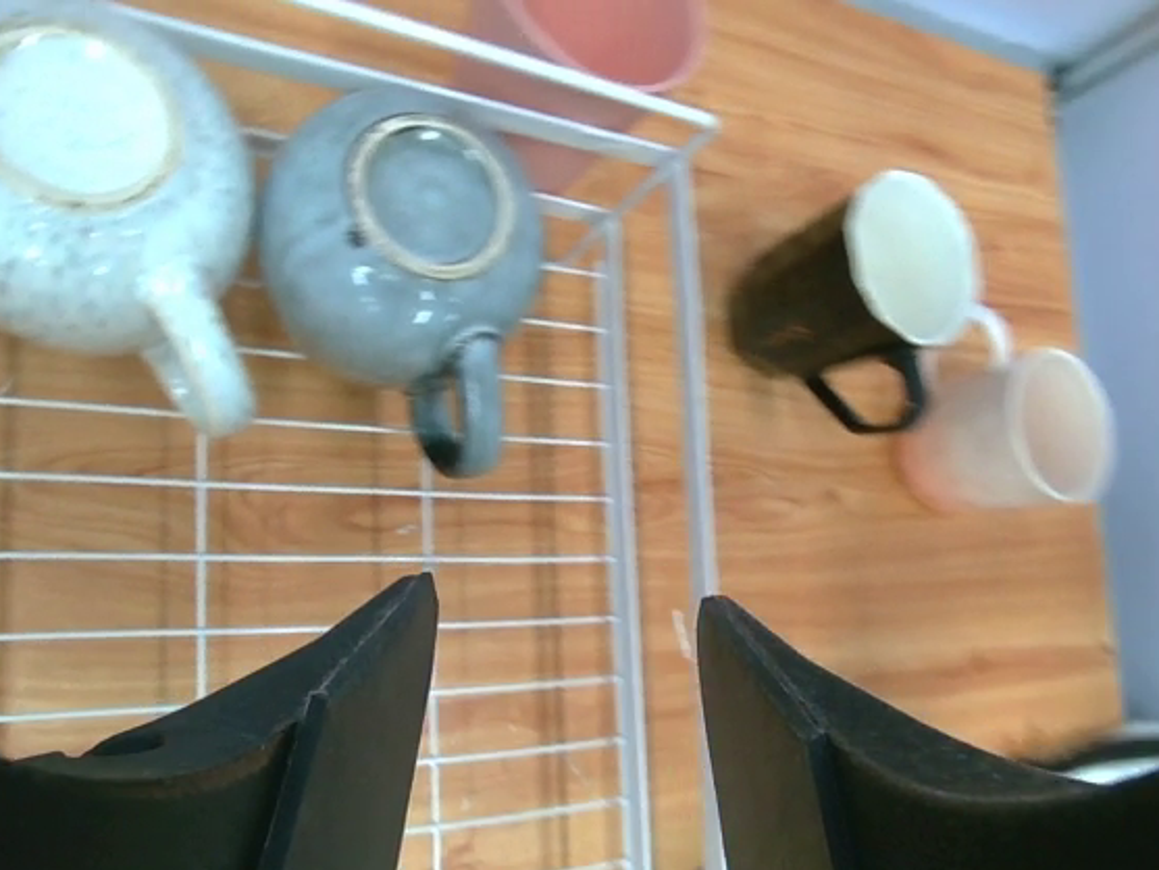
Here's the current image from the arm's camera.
Compared to 2 inches, is the light blue mug at 400,223 wider? True or false?

True.

Which one is more distant from the lens: the pale pink mug at 635,42 or the handle at 196,363?

The pale pink mug.

Need depth of the light blue mug at 400,223 from the camera.

~9.8 inches.

